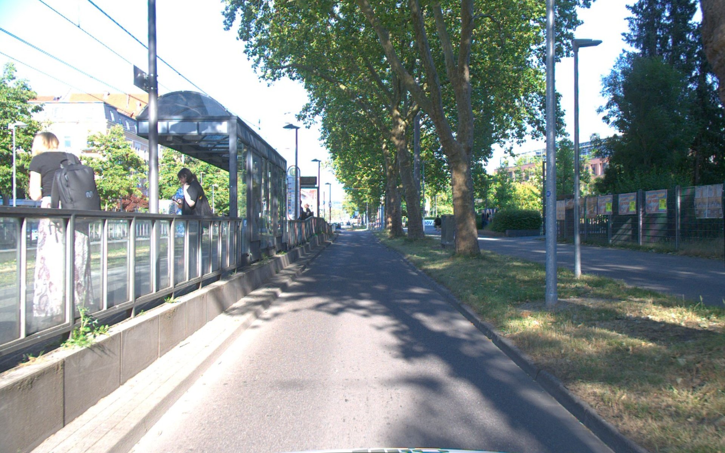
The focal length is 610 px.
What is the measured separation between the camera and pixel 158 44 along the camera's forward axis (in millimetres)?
7071

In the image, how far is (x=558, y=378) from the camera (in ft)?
18.2

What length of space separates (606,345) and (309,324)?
13.3 ft

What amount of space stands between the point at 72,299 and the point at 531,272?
34.8ft

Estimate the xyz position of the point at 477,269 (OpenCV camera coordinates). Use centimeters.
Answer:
(259, 105, 1450)

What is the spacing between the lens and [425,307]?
1047cm

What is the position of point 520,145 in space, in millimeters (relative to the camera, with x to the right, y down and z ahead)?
(8890, -4276, 35598)

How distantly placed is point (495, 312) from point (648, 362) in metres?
3.58

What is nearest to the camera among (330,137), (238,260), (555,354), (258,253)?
(555,354)

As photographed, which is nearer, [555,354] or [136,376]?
[136,376]

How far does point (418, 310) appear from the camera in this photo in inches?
404

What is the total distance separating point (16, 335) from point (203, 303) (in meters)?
3.98

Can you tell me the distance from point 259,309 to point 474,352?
12.5 ft

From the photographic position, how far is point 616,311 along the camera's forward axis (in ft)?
25.6

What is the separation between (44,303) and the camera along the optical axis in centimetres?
416

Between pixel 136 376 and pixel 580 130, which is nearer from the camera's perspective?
pixel 136 376

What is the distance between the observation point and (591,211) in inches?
1003

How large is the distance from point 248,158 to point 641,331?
8381mm

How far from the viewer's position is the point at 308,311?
32.8 ft

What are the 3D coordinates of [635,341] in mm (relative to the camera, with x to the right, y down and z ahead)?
(2663, 1126, 6086)

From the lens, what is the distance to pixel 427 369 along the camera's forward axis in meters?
6.32

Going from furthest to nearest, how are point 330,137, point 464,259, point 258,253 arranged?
point 330,137 → point 464,259 → point 258,253

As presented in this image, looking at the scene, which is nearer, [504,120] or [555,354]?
[555,354]
